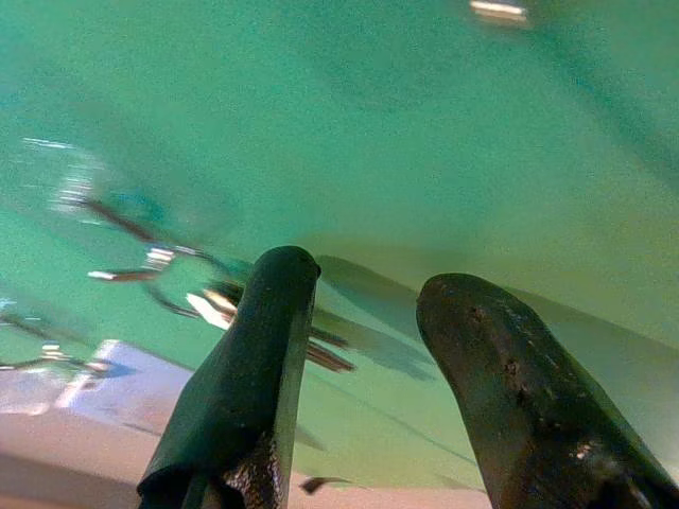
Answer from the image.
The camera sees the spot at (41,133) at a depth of 90 millimetres.
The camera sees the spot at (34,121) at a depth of 88 millimetres.
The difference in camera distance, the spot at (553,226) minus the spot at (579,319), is -23 millimetres.
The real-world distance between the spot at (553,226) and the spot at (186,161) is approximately 79 millimetres.
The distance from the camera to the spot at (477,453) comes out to 78 millimetres.
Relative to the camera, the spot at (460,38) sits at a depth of 65 millimetres.
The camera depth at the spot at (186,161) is 93 millimetres.
